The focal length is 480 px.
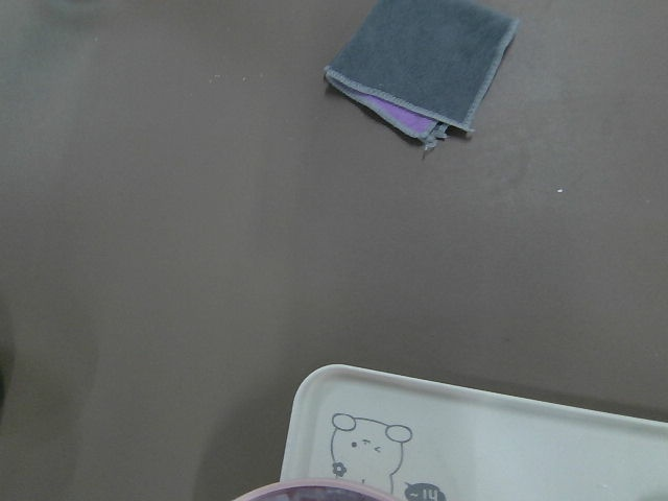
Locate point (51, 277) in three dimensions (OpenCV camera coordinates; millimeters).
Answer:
(-260, 26, 441)

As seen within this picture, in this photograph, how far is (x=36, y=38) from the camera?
20.05 inches

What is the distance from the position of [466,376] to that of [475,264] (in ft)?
0.277

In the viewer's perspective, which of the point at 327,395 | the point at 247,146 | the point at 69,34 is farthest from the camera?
the point at 69,34

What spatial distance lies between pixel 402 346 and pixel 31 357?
0.326m

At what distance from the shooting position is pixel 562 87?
15.38 inches

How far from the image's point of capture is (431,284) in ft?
1.232

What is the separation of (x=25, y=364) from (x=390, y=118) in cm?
38.6

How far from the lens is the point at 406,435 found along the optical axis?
0.353 metres

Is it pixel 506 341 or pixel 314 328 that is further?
pixel 314 328

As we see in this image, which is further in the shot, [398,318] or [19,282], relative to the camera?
[19,282]

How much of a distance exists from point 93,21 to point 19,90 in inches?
4.12

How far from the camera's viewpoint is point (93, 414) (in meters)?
0.404

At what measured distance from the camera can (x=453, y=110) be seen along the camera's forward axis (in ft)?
1.299

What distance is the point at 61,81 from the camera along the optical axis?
489 millimetres

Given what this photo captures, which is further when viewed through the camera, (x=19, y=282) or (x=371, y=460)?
(x=19, y=282)

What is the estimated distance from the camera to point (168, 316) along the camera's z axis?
0.411 metres

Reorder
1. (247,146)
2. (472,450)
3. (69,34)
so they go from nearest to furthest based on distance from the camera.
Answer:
(472,450) → (247,146) → (69,34)

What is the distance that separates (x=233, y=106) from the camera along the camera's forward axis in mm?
444

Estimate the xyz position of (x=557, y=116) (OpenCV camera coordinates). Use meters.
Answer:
(0.178, -0.106, 0.386)

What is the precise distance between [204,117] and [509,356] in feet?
1.095

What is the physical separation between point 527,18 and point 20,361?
53.4 cm

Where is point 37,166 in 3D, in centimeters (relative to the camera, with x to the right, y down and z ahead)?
(-29.2, -8.1, 47.2)
